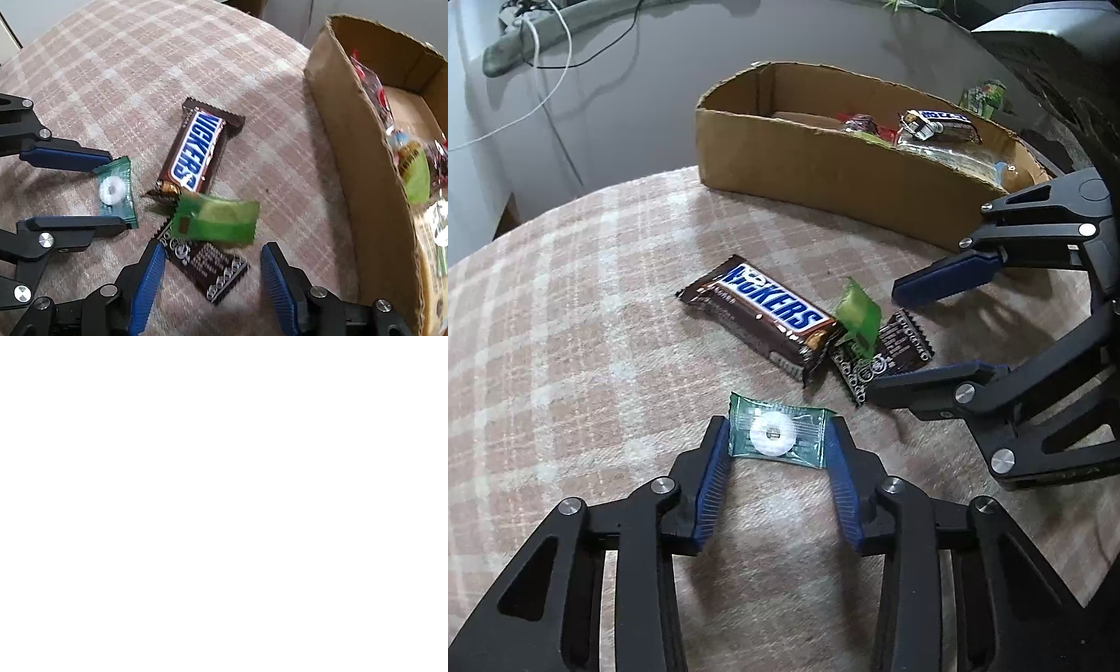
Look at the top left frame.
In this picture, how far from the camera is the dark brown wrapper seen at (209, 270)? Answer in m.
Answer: The camera is 0.115 metres from the dark brown wrapper seen at (209, 270).
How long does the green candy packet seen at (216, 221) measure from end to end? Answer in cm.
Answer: Best guess, 4.3 centimetres.
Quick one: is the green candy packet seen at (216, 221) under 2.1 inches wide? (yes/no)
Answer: yes
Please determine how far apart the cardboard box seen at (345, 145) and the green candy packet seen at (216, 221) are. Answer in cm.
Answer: The distance is about 8.7 centimetres.
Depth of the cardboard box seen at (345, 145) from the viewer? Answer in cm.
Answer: Roughly 11.9 centimetres from the viewpoint.
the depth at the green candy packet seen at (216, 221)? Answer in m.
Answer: The depth is 0.113 metres.
